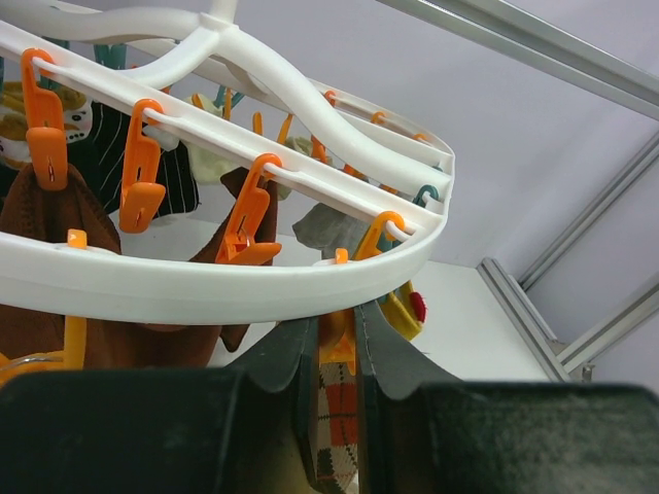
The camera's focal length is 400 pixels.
Depth check: which is nearer the camera, point (456, 321) or point (351, 127)?
=> point (351, 127)
Depth check: which is nearer the camera, point (251, 279) or point (303, 87)?
=> point (251, 279)
Depth check: which is nearer the camera, point (115, 385) or point (558, 185)?
=> point (115, 385)
How far is point (642, 124) from where the picture was taken?
=> 30.3 in
How long would a straight line from point (642, 124) to point (303, 87) be?
=> 32.6 in
